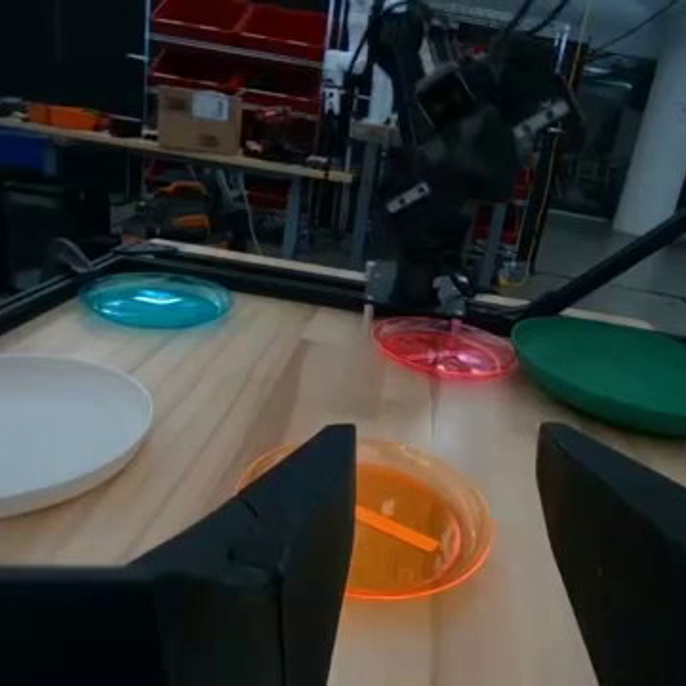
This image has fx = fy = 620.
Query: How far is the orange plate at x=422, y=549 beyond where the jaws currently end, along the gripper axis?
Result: The remaining forward travel before the fingers are even with the orange plate at x=422, y=549 is 20.9 centimeters.
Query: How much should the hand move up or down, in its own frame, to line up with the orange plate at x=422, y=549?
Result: The up/down move of the end effector in its own frame that lines it up with the orange plate at x=422, y=549 is 18.3 centimeters down.
